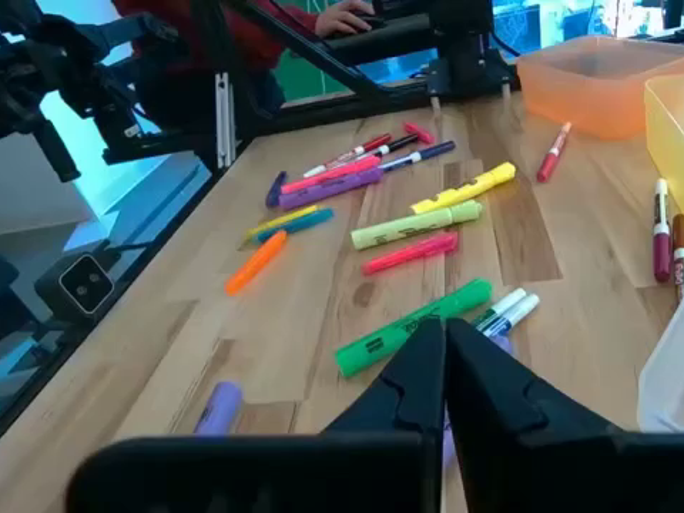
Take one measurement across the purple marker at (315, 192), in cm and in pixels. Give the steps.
Actual size: about 12.0 cm
Edges: (279, 204), (381, 172)
Size in pixels = sqrt((381 - 279)^2 + (204 - 172)^2) = 107 px
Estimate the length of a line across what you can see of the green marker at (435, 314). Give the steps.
Actual size: about 11.7 cm
Edges: (339, 365), (490, 287)
Size in pixels = sqrt((490 - 339)^2 + (365 - 287)^2) = 170 px
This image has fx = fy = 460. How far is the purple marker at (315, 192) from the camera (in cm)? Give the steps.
Depth = focal length * actual size / size in pixels = 460 * 12.0 / 107 = 51.6 cm
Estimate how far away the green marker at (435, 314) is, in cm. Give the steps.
Depth = focal length * actual size / size in pixels = 460 * 11.7 / 170 = 31.7 cm
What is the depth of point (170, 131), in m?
0.796
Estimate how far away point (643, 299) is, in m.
0.303
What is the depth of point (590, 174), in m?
0.451
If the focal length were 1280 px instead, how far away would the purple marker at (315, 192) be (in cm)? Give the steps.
Depth = focal length * actual size / size in pixels = 1280 * 12.0 / 107 = 143.6 cm
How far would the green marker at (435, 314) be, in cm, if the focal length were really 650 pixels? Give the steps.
Depth = focal length * actual size / size in pixels = 650 * 11.7 / 170 = 44.7 cm
